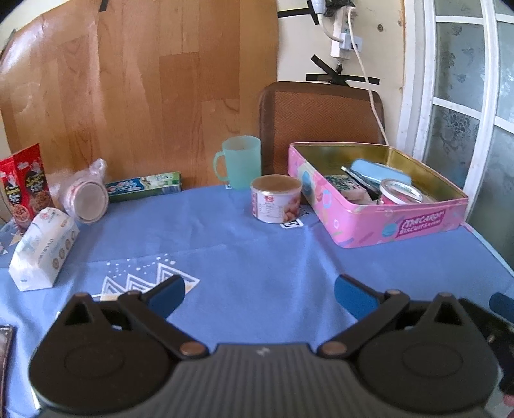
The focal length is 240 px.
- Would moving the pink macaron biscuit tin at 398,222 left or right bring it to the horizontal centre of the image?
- left
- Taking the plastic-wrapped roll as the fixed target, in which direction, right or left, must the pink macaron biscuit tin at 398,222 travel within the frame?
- left
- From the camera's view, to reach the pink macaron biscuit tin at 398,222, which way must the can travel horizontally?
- right
